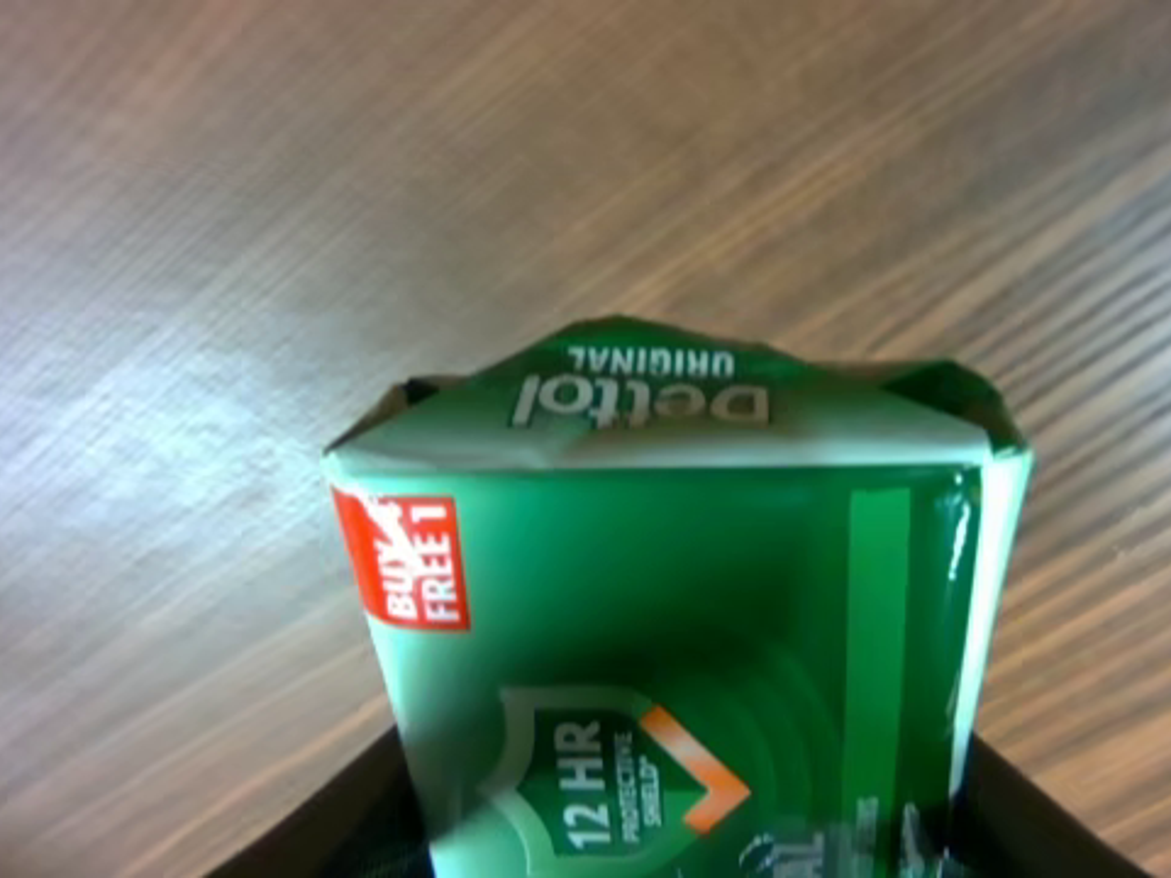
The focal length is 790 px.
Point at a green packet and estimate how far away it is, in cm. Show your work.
Location: (679, 523)
Endpoints: (362, 597), (996, 597)
Apparent span = 996 − 362 = 634 px
Physical span ≈ 5.0 cm
Depth = focal length × physical span ÷ apparent span = 790 × 5.0 ÷ 634 = 6.2 cm
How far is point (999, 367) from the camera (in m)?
0.16
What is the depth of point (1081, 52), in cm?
13.8
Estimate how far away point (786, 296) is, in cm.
15.6
